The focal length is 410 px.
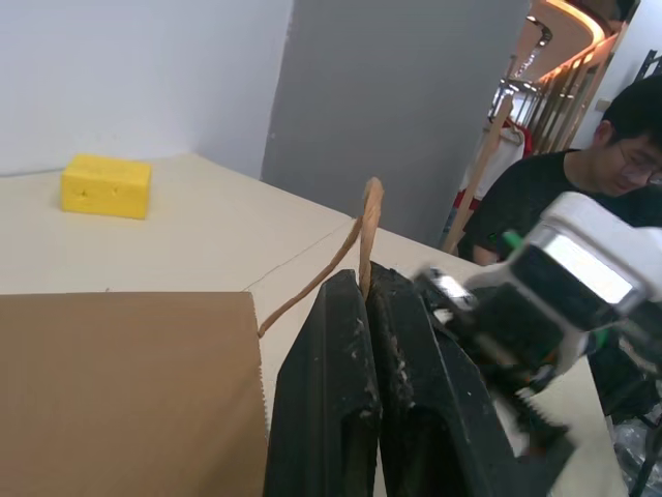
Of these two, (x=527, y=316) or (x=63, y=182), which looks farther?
(x=63, y=182)

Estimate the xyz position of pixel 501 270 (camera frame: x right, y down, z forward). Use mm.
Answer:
(72, 9, 173)

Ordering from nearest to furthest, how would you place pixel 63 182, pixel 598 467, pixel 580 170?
1. pixel 598 467
2. pixel 63 182
3. pixel 580 170

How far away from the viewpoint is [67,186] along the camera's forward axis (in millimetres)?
477

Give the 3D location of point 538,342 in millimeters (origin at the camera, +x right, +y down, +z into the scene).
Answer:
(83, 37, 162)

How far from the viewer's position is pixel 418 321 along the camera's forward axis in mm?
68

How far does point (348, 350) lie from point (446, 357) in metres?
0.02

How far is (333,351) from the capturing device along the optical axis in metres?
0.06

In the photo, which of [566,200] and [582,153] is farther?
[582,153]

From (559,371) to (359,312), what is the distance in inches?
5.53

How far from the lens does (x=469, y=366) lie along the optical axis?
0.07m

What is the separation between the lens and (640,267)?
13.5 centimetres

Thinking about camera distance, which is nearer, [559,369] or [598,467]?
[559,369]

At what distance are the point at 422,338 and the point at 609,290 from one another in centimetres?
10.9

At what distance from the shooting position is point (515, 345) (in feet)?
0.55

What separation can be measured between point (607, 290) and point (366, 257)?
10.3 centimetres

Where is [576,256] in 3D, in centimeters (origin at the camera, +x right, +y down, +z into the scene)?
(8.7, 0.2, 14.3)

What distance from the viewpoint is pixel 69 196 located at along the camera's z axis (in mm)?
483

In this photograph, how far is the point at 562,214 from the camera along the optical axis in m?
0.15

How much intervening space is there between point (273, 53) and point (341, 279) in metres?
0.94

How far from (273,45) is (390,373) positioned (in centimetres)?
95.9

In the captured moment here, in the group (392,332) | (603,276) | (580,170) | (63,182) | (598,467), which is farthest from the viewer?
(580,170)

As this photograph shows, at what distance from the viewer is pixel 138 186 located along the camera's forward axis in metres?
0.50
